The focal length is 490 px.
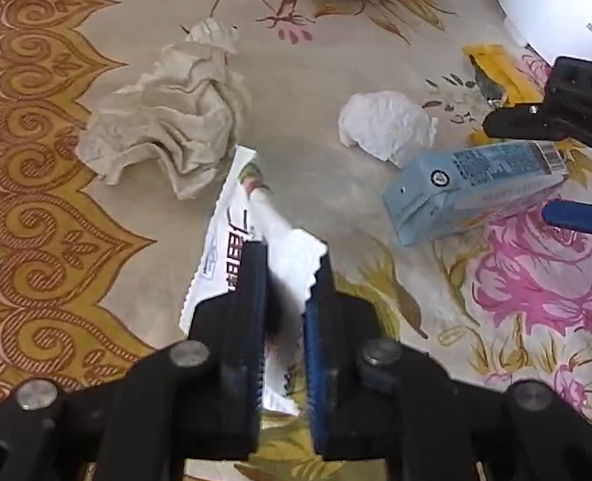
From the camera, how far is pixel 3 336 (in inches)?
7.38

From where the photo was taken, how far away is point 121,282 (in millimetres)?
219

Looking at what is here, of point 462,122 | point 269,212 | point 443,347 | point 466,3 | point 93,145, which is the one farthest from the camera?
point 466,3

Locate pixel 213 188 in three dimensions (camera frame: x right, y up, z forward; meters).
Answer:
(-0.044, 0.027, 0.257)

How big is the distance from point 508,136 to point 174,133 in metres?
0.170

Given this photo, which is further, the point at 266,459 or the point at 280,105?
the point at 280,105

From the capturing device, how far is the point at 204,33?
23.6 cm

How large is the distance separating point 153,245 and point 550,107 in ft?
0.650

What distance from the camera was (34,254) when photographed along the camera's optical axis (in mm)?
207

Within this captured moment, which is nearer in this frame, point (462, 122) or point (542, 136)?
point (542, 136)

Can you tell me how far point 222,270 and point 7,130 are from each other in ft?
0.563

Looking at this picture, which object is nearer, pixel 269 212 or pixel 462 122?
pixel 269 212

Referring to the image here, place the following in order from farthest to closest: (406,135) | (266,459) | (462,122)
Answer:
(462,122) > (406,135) > (266,459)

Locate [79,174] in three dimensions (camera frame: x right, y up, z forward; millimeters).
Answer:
(-111, 30, 233)

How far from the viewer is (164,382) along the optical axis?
0.241 feet

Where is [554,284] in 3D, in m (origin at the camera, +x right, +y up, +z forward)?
(0.178, -0.038, 0.309)

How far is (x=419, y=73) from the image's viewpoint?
36.1 centimetres

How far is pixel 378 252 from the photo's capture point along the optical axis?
0.915 feet

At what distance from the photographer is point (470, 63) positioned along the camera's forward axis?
15.54 inches

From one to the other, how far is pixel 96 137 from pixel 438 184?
0.582 feet

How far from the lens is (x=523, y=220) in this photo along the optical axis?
1.068ft

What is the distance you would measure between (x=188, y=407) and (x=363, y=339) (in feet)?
0.108

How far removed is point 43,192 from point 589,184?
1.370 ft
